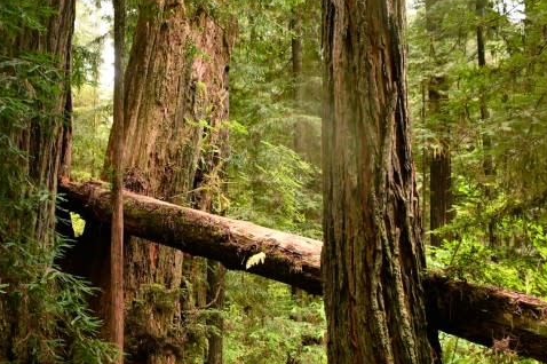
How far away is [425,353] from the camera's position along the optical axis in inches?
200

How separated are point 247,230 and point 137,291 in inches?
86.9

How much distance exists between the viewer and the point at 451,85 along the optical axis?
43.8 ft

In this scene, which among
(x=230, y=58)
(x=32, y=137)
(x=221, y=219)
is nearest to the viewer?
(x=32, y=137)

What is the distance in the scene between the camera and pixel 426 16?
15.1 metres

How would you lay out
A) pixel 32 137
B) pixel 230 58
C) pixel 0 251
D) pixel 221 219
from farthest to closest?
pixel 230 58 > pixel 221 219 > pixel 32 137 > pixel 0 251

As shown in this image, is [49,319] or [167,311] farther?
[167,311]

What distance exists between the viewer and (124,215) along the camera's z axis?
7643mm

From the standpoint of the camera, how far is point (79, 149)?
11835mm

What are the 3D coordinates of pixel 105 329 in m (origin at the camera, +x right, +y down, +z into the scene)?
(-2.20, 1.93, 7.50)

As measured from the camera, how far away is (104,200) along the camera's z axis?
24.8 feet

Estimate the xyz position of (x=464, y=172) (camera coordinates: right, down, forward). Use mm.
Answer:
(2785, -118, 9317)

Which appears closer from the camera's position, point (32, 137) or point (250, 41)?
point (32, 137)

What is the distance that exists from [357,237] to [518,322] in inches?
63.6

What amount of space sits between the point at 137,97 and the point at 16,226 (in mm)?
4042

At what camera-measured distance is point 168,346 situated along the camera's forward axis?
8.23m

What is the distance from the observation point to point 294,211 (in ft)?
36.7

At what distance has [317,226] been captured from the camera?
14.4m

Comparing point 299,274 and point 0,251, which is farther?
point 299,274

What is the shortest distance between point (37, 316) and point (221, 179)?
4919mm

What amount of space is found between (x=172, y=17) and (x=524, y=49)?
527cm

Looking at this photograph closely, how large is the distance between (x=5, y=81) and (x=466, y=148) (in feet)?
33.3

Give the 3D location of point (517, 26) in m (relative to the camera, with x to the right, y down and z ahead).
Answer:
(2.41, -1.53, 6.51)
